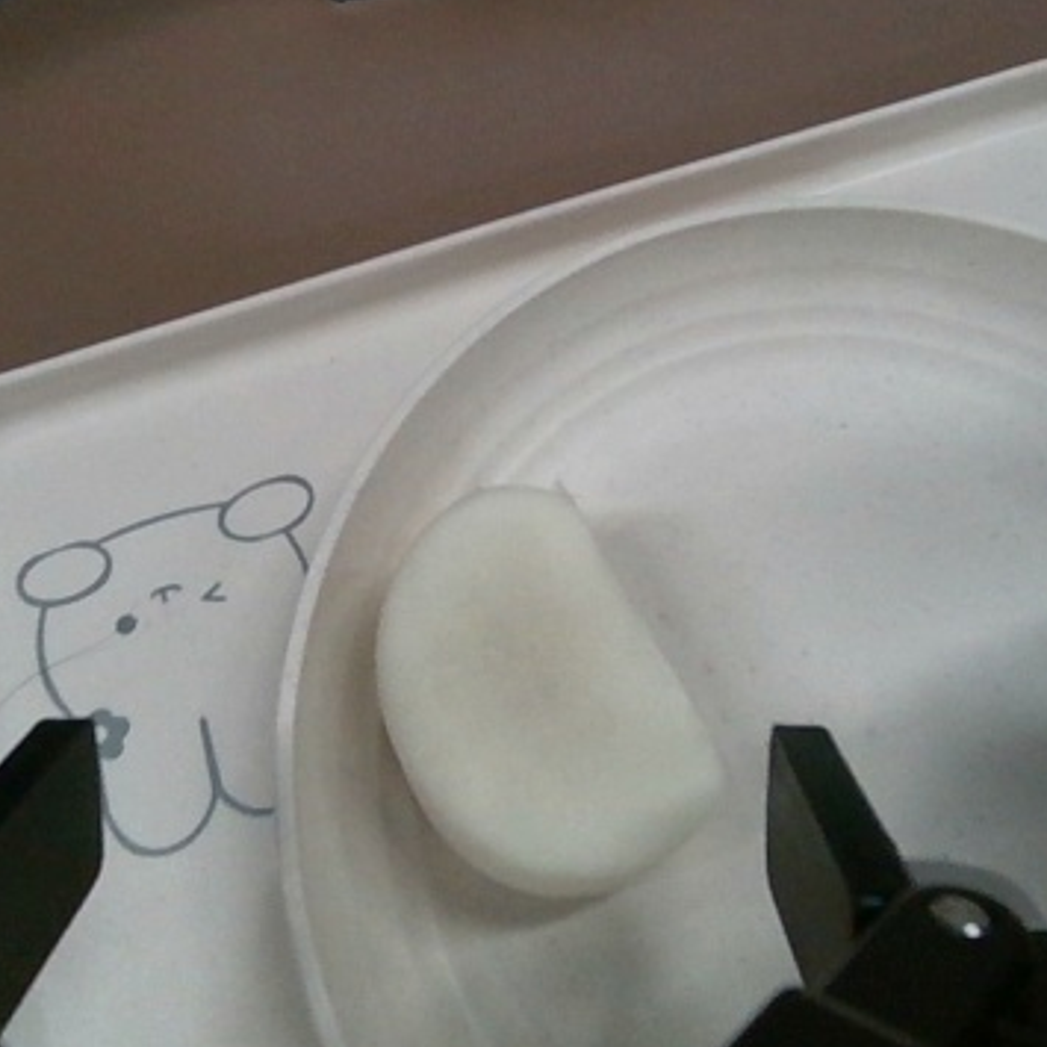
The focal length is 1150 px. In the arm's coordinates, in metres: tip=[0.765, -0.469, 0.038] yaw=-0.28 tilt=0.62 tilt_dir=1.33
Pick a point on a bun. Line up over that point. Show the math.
Bun: at (538, 691)
Going straight down, the gripper lands at: (432, 792)
Gap right in the picture ≈ 0.016 m
Gap up in the picture ≈ 0.013 m
Picture right, in the arm's axes = (cos(yaw), sin(yaw)) = (cos(-0.28), sin(-0.28)) = (0.961, -0.276)
Picture up, in the arm's axes = (-sin(yaw), cos(yaw)) = (0.276, 0.961)
Move = gap right · picture right + gap up · picture up = 0.016 · (0.961, -0.276) + 0.013 · (0.276, 0.961) = (0.019, 0.008) m
Goal = tip + move = (0.765, -0.469) + (0.019, 0.008) = (0.784, -0.461) m
Distance to move = √(0.019² + 0.008²) = 0.021 m
Already lined up (within 0.02 m)? 0.021 ≥ 0.02, so no
